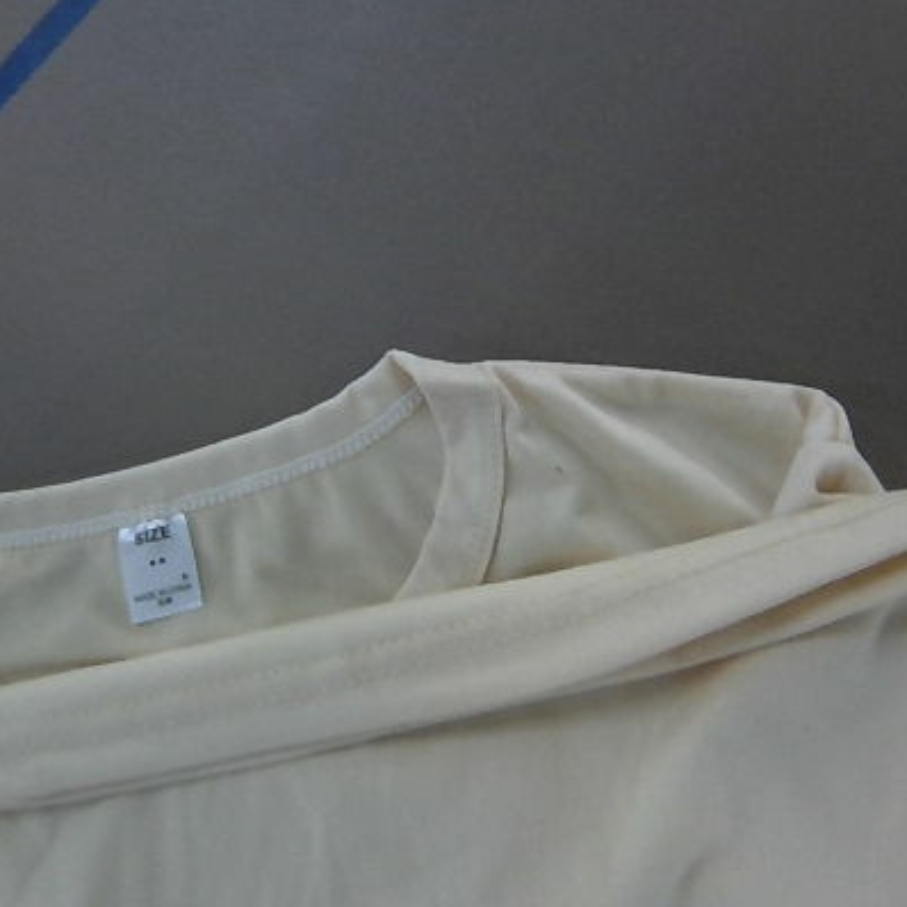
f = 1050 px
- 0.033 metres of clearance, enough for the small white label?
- yep
